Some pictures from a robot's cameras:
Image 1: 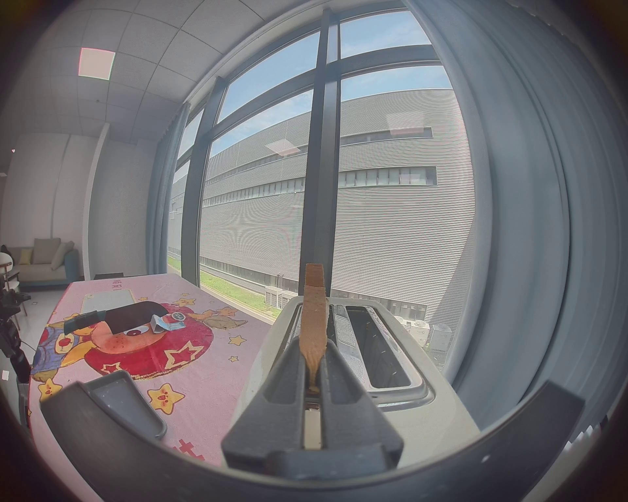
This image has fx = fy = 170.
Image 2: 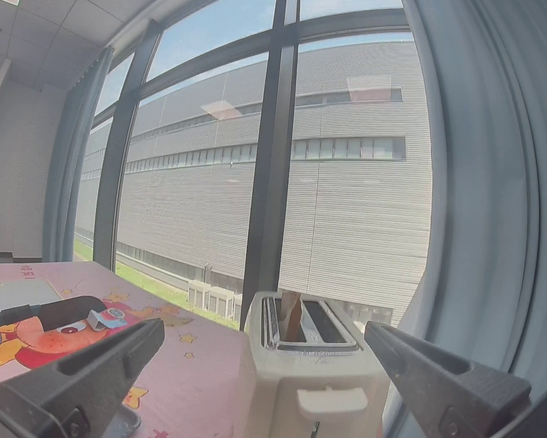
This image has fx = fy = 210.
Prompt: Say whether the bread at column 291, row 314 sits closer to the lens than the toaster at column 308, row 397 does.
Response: Nope.

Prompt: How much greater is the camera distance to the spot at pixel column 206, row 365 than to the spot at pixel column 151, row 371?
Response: ~5.4 centimeters.

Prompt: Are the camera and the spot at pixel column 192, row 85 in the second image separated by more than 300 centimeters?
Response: Nope.

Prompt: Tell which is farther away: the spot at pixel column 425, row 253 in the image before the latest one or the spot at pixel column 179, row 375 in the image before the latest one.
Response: The spot at pixel column 425, row 253 in the image before the latest one.

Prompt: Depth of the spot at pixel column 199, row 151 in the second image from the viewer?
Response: ~110.6 centimeters.

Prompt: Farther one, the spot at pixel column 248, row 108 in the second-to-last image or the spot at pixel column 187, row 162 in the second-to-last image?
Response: The spot at pixel column 187, row 162 in the second-to-last image.

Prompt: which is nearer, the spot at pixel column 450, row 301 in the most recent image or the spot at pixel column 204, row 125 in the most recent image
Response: The spot at pixel column 450, row 301 in the most recent image.

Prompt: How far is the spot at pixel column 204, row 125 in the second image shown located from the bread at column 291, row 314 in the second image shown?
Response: ~115.3 centimeters.

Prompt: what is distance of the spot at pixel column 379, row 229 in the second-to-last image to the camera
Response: ~65.0 centimeters.

